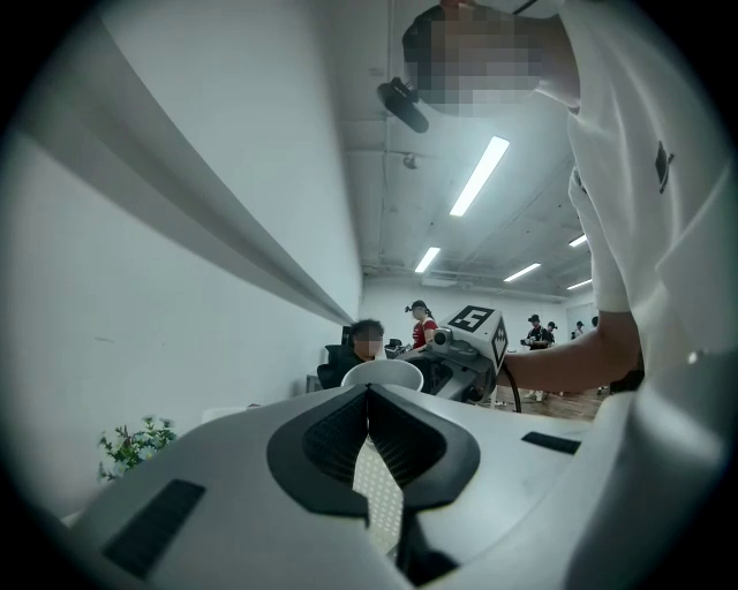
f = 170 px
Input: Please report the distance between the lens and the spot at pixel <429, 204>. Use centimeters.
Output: 283.9 centimeters
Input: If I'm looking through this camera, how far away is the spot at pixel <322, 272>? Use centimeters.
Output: 137.5 centimeters
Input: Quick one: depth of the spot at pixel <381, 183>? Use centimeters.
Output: 238.7 centimeters
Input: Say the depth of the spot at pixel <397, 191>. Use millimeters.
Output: 2629 millimeters
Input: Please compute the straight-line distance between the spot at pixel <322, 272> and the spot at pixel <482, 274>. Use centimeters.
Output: 524.8 centimeters
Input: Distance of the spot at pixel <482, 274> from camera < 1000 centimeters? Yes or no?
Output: Yes
